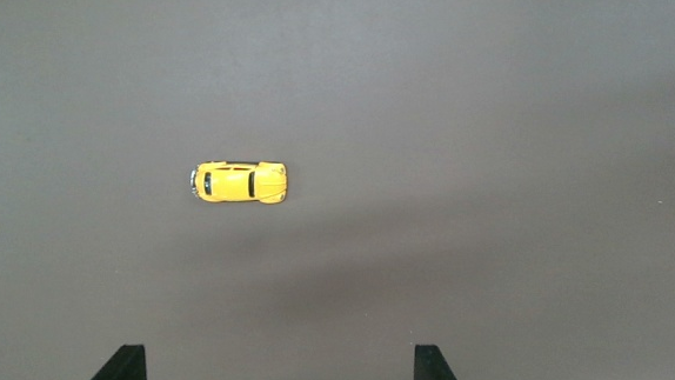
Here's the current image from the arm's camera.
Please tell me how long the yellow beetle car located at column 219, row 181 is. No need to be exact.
0.11 metres
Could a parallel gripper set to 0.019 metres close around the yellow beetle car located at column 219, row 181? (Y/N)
N
